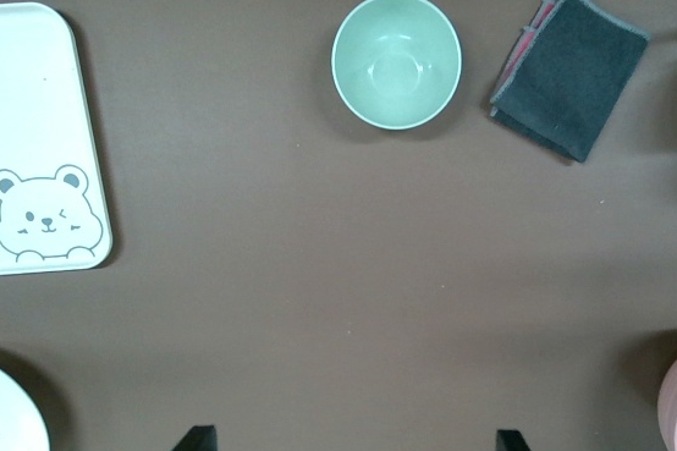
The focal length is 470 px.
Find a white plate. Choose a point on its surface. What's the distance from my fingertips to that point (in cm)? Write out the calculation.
Where the fingertips would meet: at (360, 440), depth: about 16.4 cm
White plate: at (53, 220), depth: about 51.1 cm
Forward = object depth - fingertip depth = 51.1 - 16.4 = 34.7 cm
Right of the fingertips: about -35.9 cm
Down from the fingertips: about -11.2 cm
Total distance = sqrt(forward^2 + right^2 + down^2) = sqrt(34.7^2 + (-35.9)^2 + (-11.2)^2) = 51.2 cm
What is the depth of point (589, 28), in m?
0.470
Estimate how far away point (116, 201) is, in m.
0.510
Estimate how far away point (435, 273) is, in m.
0.529
